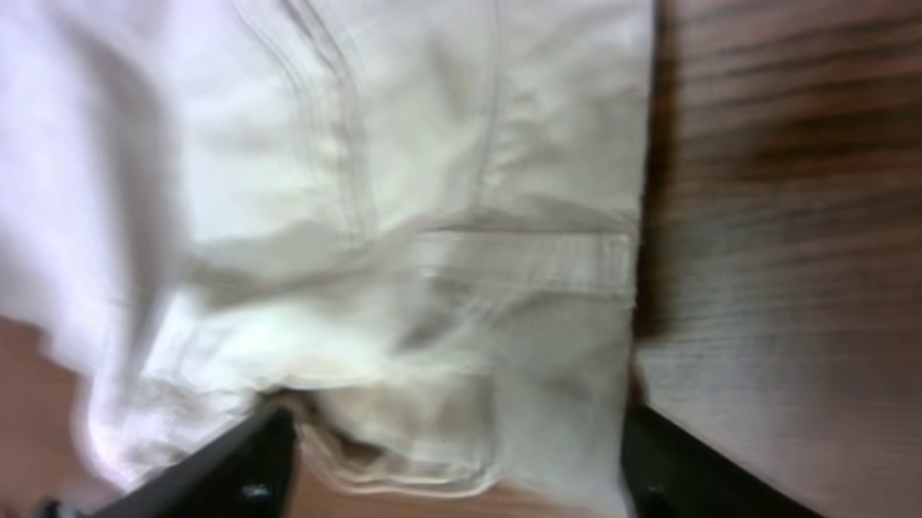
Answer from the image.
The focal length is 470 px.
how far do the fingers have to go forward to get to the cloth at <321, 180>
About 8.1cm along the axis.

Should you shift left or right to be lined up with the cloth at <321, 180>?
That's left.

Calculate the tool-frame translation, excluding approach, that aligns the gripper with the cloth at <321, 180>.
Shift 4.6cm left and 2.9cm up.

